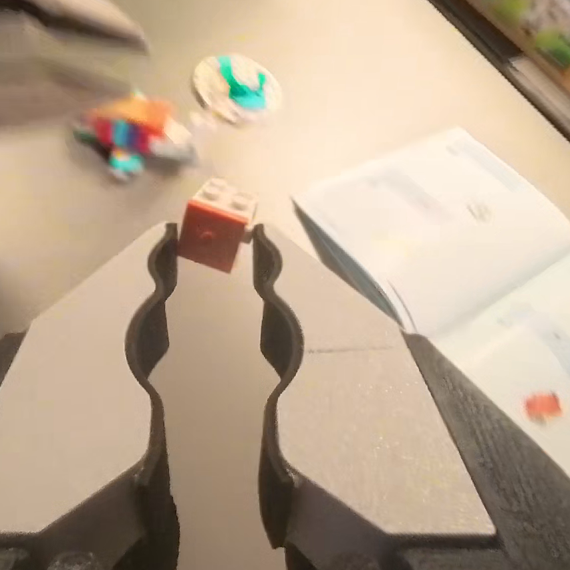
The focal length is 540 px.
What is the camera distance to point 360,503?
69 millimetres

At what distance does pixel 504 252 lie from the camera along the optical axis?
37.5 cm

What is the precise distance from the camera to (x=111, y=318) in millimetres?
95

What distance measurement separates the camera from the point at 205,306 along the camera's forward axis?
0.304 metres

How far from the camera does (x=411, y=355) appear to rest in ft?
0.308

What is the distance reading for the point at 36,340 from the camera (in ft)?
0.293
